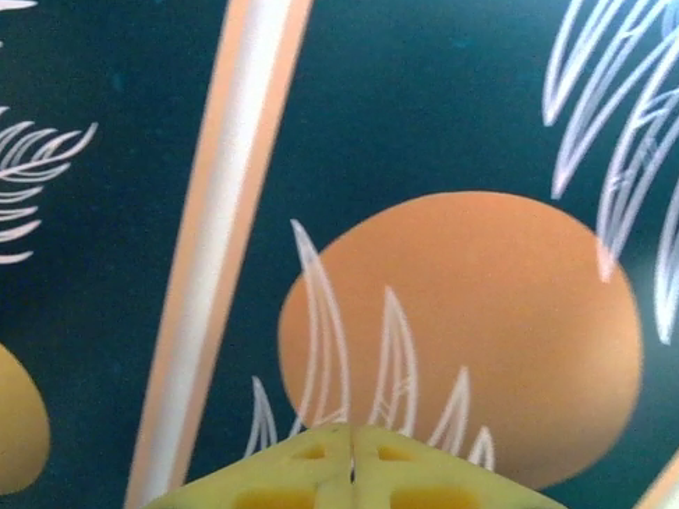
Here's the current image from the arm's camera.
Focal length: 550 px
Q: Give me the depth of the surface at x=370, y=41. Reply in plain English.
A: The distance between the lens and the surface at x=370, y=41 is 28cm.
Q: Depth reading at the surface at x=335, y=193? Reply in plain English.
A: The camera is separated from the surface at x=335, y=193 by 32cm.
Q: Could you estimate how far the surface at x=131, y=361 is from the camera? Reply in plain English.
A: Relative to the camera, the surface at x=131, y=361 sits at a depth of 39cm.
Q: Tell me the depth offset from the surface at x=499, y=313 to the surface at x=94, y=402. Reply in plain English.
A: Compared with the surface at x=499, y=313, the surface at x=94, y=402 is farther from the lens by 7cm.
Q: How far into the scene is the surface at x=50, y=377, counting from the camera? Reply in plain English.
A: In this image, the depth of the surface at x=50, y=377 is roughly 40cm.
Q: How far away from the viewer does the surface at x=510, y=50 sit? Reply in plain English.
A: The depth of the surface at x=510, y=50 is 28cm.
